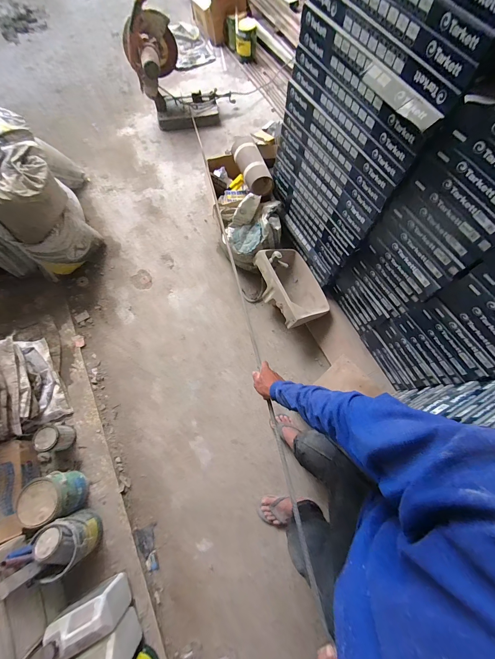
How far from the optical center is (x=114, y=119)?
2116mm

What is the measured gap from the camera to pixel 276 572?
1181 mm

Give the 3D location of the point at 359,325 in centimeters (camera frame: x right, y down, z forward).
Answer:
(59.0, -2.1, 144.5)

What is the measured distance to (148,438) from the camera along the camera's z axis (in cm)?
133.2

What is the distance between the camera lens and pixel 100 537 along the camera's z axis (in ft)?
3.810

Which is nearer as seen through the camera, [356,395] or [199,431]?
[356,395]

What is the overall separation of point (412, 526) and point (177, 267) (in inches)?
63.65

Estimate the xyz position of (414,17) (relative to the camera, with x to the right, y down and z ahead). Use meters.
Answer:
(0.405, -0.756, 0.662)

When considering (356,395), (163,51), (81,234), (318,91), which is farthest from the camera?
(163,51)

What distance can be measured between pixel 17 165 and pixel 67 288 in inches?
23.88

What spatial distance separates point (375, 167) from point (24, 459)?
1794 millimetres

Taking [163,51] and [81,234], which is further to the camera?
[163,51]

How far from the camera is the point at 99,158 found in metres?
1.980

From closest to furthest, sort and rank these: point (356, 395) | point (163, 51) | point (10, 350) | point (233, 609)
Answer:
point (356, 395), point (233, 609), point (10, 350), point (163, 51)

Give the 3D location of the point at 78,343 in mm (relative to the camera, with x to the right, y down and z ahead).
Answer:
(-898, 74, 1454)

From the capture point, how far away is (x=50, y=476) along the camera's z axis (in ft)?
3.581

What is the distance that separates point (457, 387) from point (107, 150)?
2565mm

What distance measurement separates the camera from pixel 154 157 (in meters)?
2.015

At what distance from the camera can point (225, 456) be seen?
131.4 centimetres

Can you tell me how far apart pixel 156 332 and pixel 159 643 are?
4.280 feet

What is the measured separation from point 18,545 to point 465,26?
1967 millimetres

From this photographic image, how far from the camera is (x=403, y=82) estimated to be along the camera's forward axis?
726 mm

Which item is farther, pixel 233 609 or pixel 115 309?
pixel 115 309
